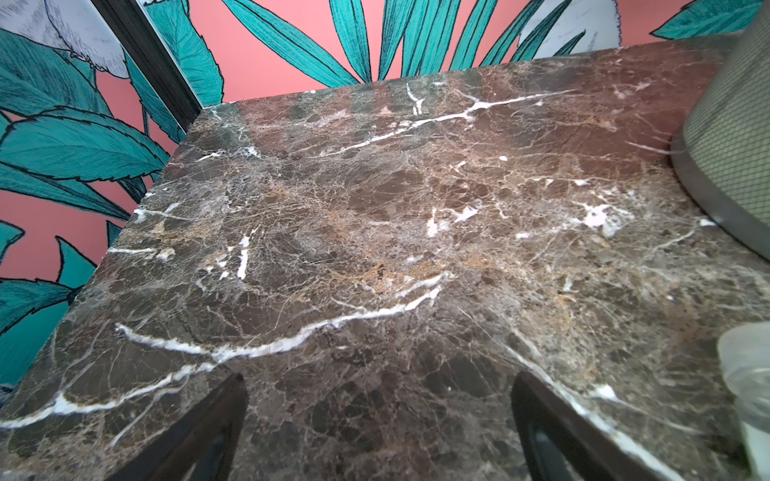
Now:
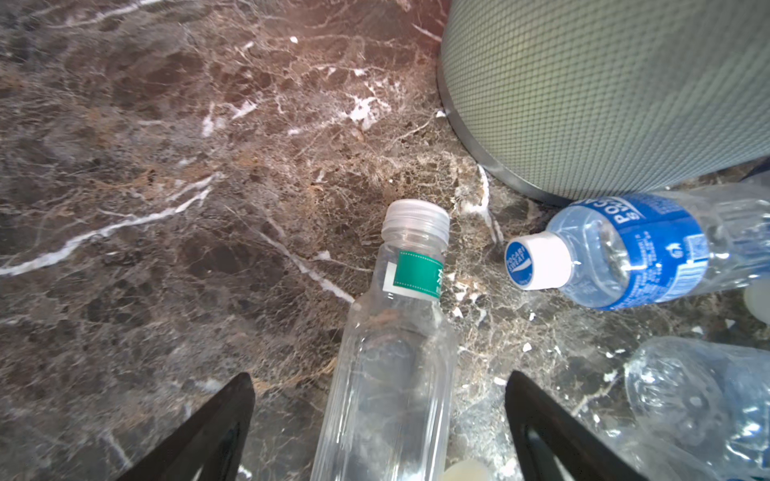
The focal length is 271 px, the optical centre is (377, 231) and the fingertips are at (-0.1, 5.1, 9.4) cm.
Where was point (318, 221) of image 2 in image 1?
[581, 341]
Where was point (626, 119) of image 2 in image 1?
out of view
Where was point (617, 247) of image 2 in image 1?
out of view
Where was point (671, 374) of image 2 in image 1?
out of view
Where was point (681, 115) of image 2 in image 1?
out of view
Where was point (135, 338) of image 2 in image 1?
[364, 469]
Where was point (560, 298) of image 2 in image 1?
out of view
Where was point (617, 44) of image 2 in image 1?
out of view
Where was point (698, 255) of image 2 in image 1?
out of view
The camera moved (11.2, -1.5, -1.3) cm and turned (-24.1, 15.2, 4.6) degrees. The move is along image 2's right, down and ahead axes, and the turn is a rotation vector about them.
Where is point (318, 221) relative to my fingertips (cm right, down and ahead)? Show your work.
Match in image 1: (581, 341)
Lens distortion: small
With the camera's turn undone = (581, 341) rotated by (24.1, -15.2, -4.6) degrees = (479, 204)
Shift in x = 479 - 318 = 161 px
Pixels from centre = 479 - 377 = 102 px
Depth = (focal length * move right - pixels from centre * move ahead) / shift = (271 * 11.2 - 102 * (-1.3)) / 161 = (3035.2 - (-132.6)) / 161 = 3167.8 / 161 = 19.7 cm
Right of the camera = (x - centre x) * depth / focal length = (318 - 377) * 19.7 / 271 = -4.3 cm
Down from the camera = (y - centre y) * depth / focal length = (221 - 231) * 19.7 / 271 = -0.7 cm
From the fingertips = (right, down, depth) - fingertips = (-4.3, -0.7, 19.7) - (-0.1, 5.1, 9.4) = (-4.2, -5.8, 10.3) cm
Between the fingers? no
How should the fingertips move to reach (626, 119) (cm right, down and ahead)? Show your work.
Match in image 1: out of view, so can't triangulate
Estimated depth: about 13.1 cm
Right of the camera: about 12.1 cm
Down from the camera: about -5.1 cm
From the fingertips = (right, down, depth) - fingertips = (12.1, -5.1, 13.1) - (-0.1, 5.1, 9.4) = (12.2, -10.2, 3.7) cm
Between the fingers? no
